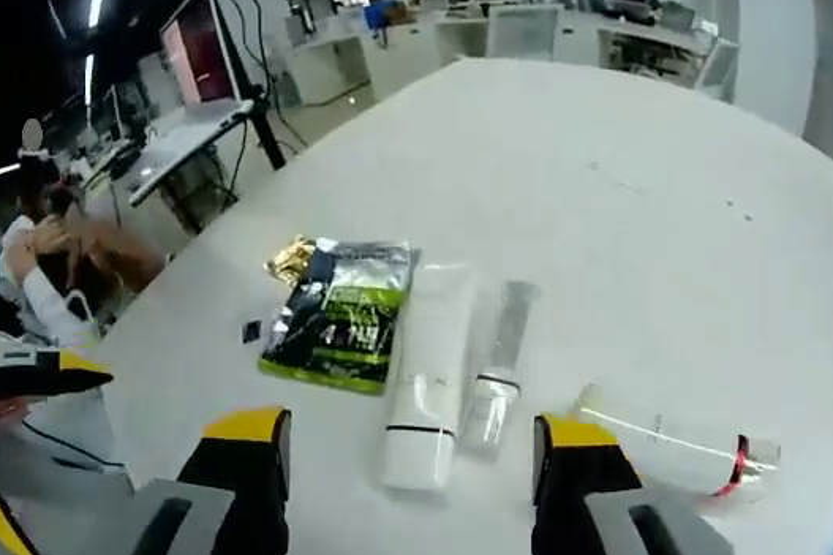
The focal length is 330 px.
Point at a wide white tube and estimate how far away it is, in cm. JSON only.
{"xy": [427, 373], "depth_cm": 20.6}
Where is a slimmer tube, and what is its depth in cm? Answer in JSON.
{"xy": [495, 361], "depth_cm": 19.8}
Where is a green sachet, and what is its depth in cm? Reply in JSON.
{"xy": [342, 313], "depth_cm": 28.8}
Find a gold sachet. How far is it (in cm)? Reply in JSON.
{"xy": [290, 256], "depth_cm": 36.5}
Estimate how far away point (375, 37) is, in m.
2.328
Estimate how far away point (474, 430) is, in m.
0.187
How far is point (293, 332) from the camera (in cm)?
28.5
